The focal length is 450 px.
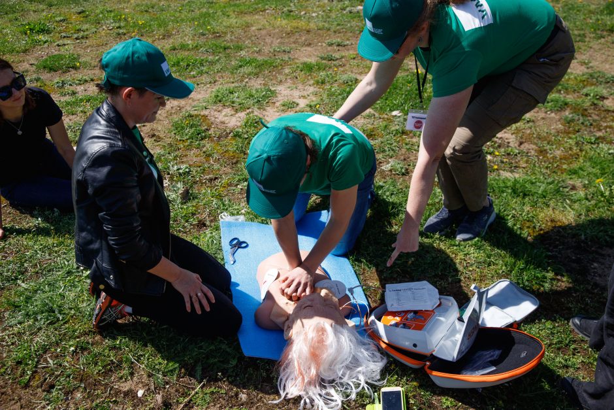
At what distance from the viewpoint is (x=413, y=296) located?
2943 millimetres

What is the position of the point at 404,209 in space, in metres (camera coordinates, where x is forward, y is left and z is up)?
(4.08, -0.88, -0.04)

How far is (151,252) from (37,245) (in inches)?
71.5

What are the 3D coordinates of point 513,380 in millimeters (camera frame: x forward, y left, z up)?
(2721, -1247, -1056)

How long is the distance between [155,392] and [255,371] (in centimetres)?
58

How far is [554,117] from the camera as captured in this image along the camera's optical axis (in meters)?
5.53

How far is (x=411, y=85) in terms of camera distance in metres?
6.19

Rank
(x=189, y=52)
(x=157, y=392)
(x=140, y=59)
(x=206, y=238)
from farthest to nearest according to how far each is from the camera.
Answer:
1. (x=189, y=52)
2. (x=206, y=238)
3. (x=157, y=392)
4. (x=140, y=59)

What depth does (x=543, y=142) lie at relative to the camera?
5.08m

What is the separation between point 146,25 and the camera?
28.3 feet

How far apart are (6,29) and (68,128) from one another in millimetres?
4988

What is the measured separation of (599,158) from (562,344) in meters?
2.66

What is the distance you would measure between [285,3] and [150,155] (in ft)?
27.3

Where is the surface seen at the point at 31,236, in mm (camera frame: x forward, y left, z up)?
(3719, 2275, -259)

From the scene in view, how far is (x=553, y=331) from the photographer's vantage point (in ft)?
9.87

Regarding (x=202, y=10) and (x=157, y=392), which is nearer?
(x=157, y=392)

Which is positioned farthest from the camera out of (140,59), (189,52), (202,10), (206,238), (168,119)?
(202,10)

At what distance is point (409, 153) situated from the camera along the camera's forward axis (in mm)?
4883

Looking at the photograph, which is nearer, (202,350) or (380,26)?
(380,26)

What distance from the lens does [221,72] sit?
6.66 m

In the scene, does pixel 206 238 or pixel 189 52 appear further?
pixel 189 52

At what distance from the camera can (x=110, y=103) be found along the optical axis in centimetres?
230

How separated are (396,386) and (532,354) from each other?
0.78 meters
